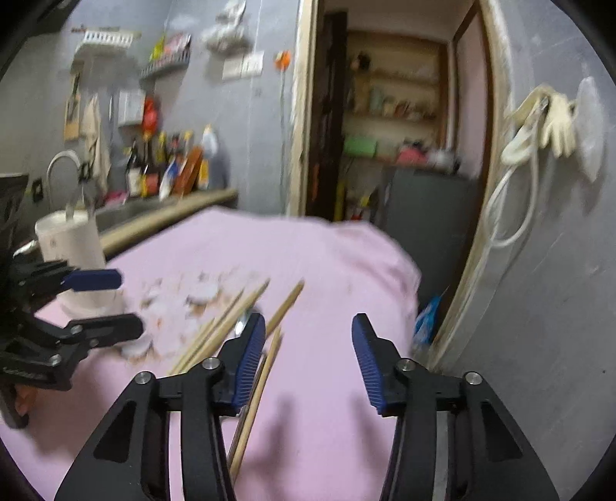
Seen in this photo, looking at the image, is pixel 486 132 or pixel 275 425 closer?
pixel 275 425

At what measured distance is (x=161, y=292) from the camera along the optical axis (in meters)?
0.277

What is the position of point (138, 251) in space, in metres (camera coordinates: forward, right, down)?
(0.378, -0.325, -0.010)

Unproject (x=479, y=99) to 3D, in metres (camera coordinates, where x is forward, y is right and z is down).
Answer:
(0.858, 1.011, -0.919)

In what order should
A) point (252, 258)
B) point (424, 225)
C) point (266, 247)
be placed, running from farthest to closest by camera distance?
point (424, 225)
point (266, 247)
point (252, 258)

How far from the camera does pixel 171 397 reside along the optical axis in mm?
61

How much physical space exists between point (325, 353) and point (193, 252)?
0.295m

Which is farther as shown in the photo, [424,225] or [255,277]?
[424,225]

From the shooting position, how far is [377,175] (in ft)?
6.157

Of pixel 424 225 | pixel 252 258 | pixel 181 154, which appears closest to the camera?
pixel 252 258

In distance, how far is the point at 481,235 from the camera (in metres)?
0.678

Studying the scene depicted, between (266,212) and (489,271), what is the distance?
876 millimetres

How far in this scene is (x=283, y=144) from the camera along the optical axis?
29.57 inches

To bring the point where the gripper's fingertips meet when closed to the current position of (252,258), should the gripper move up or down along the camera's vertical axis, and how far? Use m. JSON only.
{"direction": "up", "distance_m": 0.035}

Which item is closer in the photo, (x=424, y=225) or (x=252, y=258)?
(x=252, y=258)

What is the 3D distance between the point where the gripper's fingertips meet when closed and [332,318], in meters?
0.134

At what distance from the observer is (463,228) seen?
99.8 centimetres

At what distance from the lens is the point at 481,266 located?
2.264ft

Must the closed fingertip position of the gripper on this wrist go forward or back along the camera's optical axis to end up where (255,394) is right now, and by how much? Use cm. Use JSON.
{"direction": "forward", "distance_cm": 3.5}

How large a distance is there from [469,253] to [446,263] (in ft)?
1.123

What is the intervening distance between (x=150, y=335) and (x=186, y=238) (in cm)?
26.7

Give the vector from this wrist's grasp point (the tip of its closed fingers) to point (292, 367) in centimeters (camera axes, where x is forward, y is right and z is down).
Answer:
(6.6, -1.2, 6.2)

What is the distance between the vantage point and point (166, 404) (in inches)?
2.41

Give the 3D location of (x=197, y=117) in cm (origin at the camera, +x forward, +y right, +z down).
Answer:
(78.0, -44.7, -57.7)

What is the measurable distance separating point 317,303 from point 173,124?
1.045 m

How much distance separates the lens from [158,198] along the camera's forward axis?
0.759 meters

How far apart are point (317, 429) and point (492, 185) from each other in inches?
33.60
